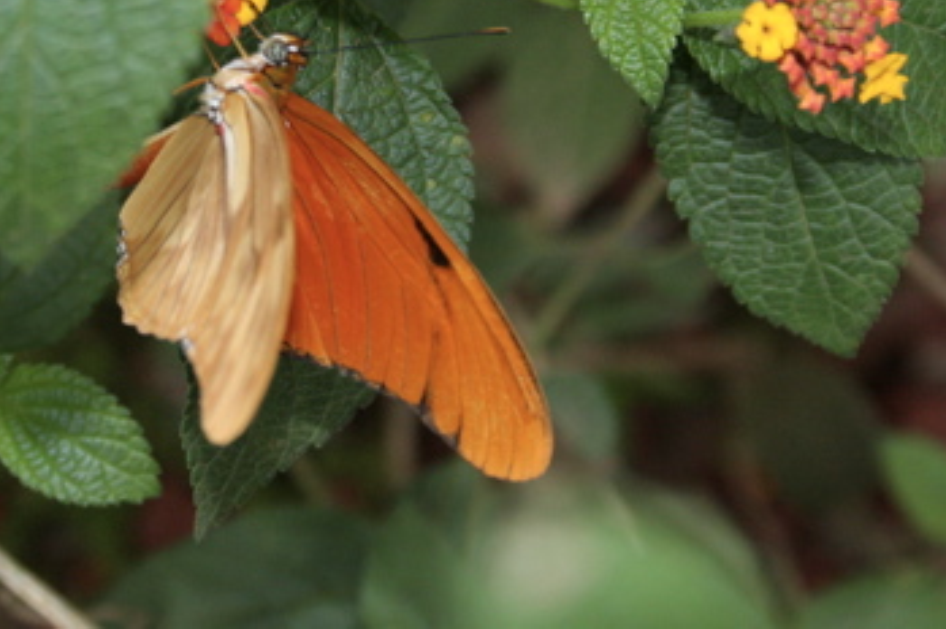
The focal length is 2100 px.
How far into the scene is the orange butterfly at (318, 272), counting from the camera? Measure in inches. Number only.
10.4
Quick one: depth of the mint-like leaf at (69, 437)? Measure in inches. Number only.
11.2
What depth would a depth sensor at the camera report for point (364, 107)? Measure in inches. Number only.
10.9
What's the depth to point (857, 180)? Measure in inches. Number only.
10.9
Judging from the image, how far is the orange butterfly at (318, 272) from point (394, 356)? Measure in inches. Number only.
0.6
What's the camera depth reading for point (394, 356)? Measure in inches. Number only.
10.3
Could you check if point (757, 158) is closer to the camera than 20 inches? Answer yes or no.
Yes.
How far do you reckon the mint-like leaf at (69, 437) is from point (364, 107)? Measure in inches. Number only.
2.4
